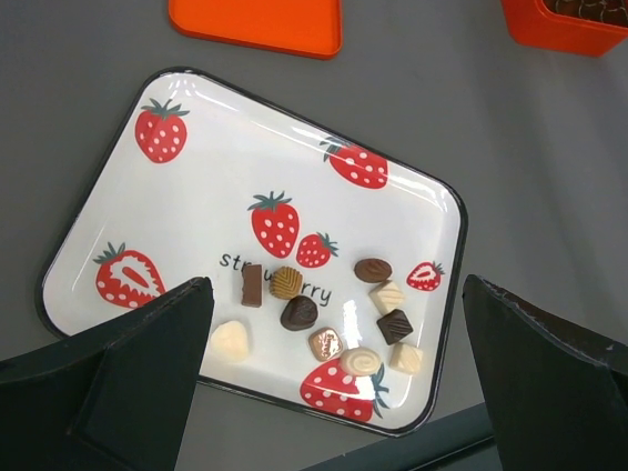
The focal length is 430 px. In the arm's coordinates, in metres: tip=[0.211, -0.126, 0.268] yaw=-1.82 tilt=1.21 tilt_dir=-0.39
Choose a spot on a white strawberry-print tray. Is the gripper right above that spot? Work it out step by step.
White strawberry-print tray: pixel (203, 157)
Where the gripper would land: (242, 336)
Gap right in the image ≈ -0.045 m
Gap up in the image ≈ 0.164 m
Image right, in the arm's axes = (cos(yaw), sin(yaw)) = (cos(-1.82), sin(-1.82)) = (-0.247, -0.969)
Image up, in the arm's axes = (-sin(yaw), cos(yaw)) = (0.969, -0.247)
Move = gap right * image right + gap up * image up = -0.045 * (-0.247, -0.969) + 0.164 * (0.969, -0.247) = (0.170, 0.003) m
Target = tip + move = (0.211, -0.126) + (0.170, 0.003) = (0.381, -0.123) m
Distance to move = sqrt(0.170^2 + 0.003^2) = 0.170 m
Lined up (within 0.02 m)? 0.170 >= 0.02, so no
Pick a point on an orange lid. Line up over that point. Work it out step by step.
Orange lid: pixel (275, 7)
Where the gripper would land: (242, 336)
Gap right in the image ≈ 0.014 m
Gap up in the image ≈ 0.355 m
Image right, in the arm's axes = (cos(yaw), sin(yaw)) = (cos(-1.82), sin(-1.82)) = (-0.247, -0.969)
Image up, in the arm's axes = (-sin(yaw), cos(yaw)) = (0.969, -0.247)
Move = gap right * image right + gap up * image up = 0.014 * (-0.247, -0.969) + 0.355 * (0.969, -0.247) = (0.341, -0.101) m
Target = tip + move = (0.211, -0.126) + (0.341, -0.101) = (0.552, -0.227) m
Distance to move = sqrt(0.341^2 + (-0.101)^2) = 0.356 m
Already lined up (within 0.02 m)? 0.356 >= 0.02, so no
